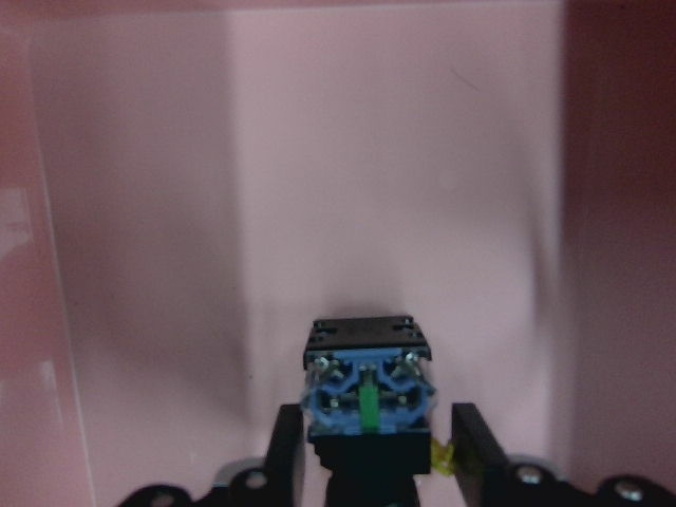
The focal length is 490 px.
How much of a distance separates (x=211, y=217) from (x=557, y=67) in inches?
4.45

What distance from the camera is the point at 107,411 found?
0.162m

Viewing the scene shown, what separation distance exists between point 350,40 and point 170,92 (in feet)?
0.181

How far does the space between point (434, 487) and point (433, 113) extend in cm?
12.4

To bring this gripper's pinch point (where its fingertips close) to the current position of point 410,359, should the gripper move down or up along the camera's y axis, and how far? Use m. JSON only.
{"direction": "up", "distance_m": 0.030}

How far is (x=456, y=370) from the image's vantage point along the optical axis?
0.526 ft

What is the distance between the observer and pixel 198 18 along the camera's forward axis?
142 millimetres

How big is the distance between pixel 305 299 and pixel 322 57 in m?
0.074

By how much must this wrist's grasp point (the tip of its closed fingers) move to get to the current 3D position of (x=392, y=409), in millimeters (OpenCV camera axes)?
(2, -17, -30)

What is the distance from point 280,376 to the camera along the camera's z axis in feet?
0.528

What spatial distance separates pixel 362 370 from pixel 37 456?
10.9 cm

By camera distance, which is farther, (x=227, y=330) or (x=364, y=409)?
(x=227, y=330)

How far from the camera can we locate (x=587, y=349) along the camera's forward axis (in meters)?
0.159

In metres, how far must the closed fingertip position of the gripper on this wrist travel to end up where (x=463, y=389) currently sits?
0.032

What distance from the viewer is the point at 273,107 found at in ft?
0.481

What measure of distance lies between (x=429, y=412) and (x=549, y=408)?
0.057m

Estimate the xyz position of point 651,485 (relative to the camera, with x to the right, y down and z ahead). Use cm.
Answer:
(6.5, 4.8, 10.2)

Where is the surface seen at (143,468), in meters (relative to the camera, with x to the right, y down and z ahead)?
(-0.066, 0.072, 0.166)

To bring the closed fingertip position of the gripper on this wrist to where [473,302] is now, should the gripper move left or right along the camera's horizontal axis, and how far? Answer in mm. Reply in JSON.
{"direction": "right", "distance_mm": 31}

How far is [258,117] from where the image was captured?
0.147m

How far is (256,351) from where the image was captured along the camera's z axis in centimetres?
15.9

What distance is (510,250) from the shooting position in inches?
6.06

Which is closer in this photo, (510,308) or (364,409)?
(364,409)

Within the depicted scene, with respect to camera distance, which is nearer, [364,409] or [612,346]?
[364,409]

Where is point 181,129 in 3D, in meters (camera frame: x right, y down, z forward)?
(-0.048, -0.038, 0.148)
